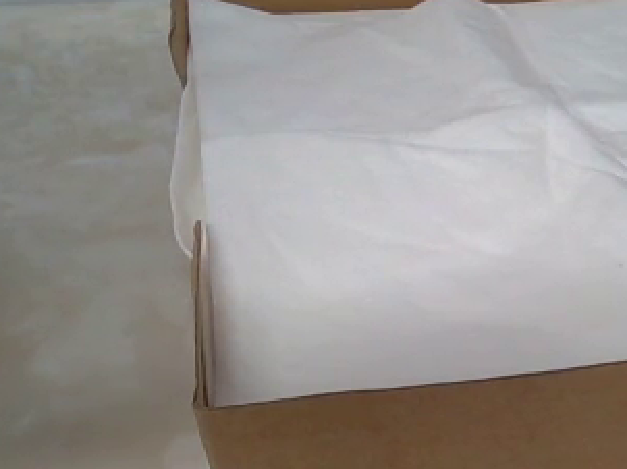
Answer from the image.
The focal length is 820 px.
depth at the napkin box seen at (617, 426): 167 millimeters.
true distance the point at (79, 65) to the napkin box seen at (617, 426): 282 millimeters.
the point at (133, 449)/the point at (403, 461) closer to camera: The point at (403, 461).
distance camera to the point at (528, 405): 156 millimeters.
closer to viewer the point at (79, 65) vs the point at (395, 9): The point at (395, 9).
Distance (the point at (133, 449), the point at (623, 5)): 239 millimeters.
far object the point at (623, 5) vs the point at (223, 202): The point at (623, 5).
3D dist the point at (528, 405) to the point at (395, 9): 201 millimeters.
